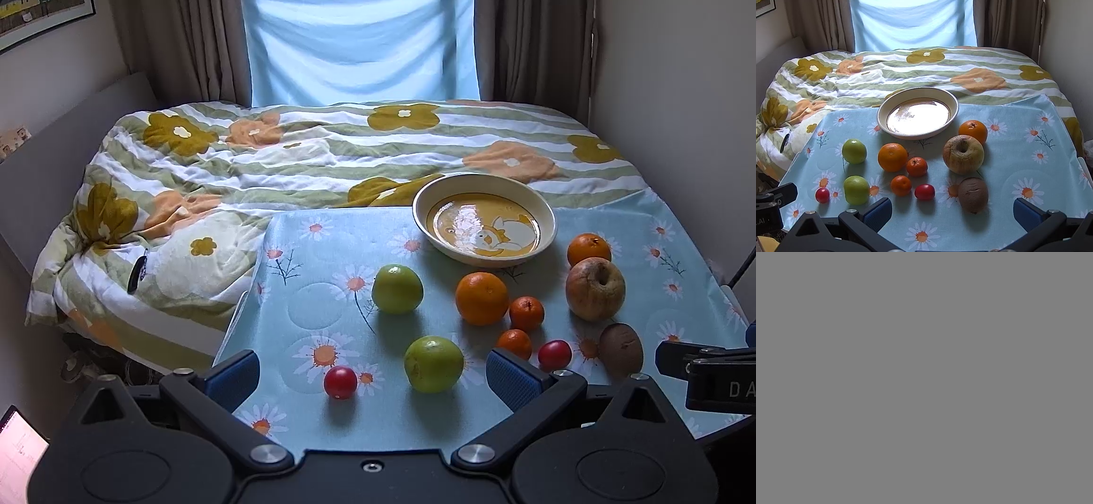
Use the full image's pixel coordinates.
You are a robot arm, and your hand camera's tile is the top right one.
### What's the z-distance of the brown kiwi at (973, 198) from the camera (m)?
The camera is 0.289 meters from the brown kiwi at (973, 198).

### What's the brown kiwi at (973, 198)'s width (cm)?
Roughly 4.9 centimeters.

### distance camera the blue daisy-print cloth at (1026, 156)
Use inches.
That's 15.1 inches.

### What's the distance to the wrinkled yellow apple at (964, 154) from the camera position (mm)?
Somewhere near 319 millimeters.

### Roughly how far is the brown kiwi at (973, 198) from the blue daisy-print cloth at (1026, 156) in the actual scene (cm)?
Looks like 16.8 centimeters.

